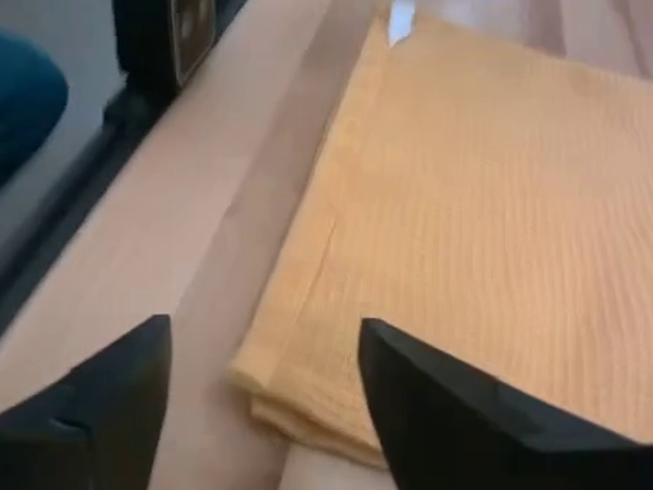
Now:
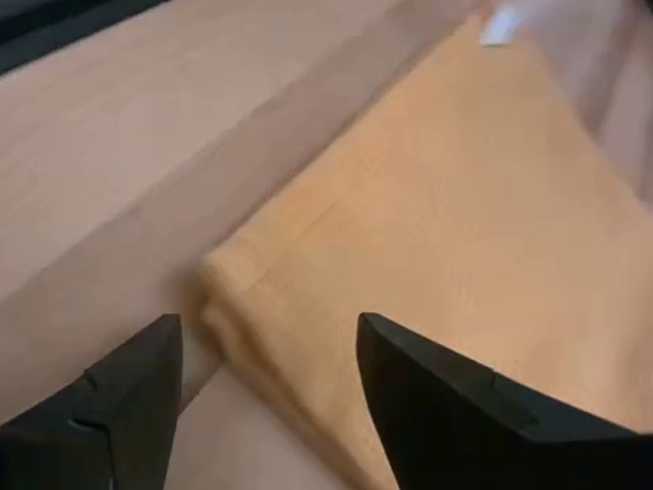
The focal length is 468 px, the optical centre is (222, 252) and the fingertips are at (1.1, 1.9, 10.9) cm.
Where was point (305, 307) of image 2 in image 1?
[332, 366]
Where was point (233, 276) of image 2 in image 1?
[263, 365]
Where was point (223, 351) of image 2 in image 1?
[284, 433]
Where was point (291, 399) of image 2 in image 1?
[356, 447]
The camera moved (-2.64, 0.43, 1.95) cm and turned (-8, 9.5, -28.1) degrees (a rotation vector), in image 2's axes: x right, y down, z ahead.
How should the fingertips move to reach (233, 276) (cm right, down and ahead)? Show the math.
Match in image 1: (263, 365)
Lens distortion: small
With the camera's turn undone = (263, 365) rotated by (8, -9.5, 28.1) degrees = (147, 288)
Parallax in x = 147 − 233 = -86 px
Pixels from centre = 147 − 222 = -75 px
Depth = (focal length × move right − pixels from centre × move ahead) ÷ parallax = (468 × (-2.64) − (-75) × 1.95) ÷ (-86) = (-1235.52 − (-146.25)) ÷ (-86) = -1089.27 ÷ (-86) = 12.7 cm
Right of the camera = (x − centre x) × depth ÷ focal length = (233 − 222) × 12.7 ÷ 468 = 0.3 cm
Down from the camera = (y − centre y) × depth ÷ focal length = (276 − 252) × 12.7 ÷ 468 = 0.7 cm
Offset = (right, down, depth) − fingertips = (0.3, 0.7, 12.7) − (1.1, 1.9, 10.9) = (-0.8, -1.2, 1.8) cm
Between the fingers? no
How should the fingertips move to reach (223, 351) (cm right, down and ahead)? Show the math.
Match in image 1: (284, 433)
Lens distortion: small
With the camera's turn undone = (284, 433) rotated by (8, -9.5, 28.1) degrees = (134, 354)
Parallax in x = 134 − 223 = -89 px
Pixels from centre = 134 − 222 = -88 px
Depth = (focal length × move right − pixels from centre × move ahead) ÷ parallax = (468 × (-2.64) − (-88) × 1.95) ÷ (-89) = (-1235.52 − (-171.6)) ÷ (-89) = -1063.92 ÷ (-89) = 12.0 cm
Right of the camera = (x − centre x) × depth ÷ focal length = (223 − 222) × 12.0 ÷ 468 = 0.0 cm
Down from the camera = (y − centre y) × depth ÷ focal length = (351 − 252) × 12.0 ÷ 468 = 2.5 cm
Offset = (right, down, depth) − fingertips = (0.0, 2.5, 12.0) − (1.1, 1.9, 10.9) = (-1.1, 0.6, 1.1) cm
Between the fingers? maybe
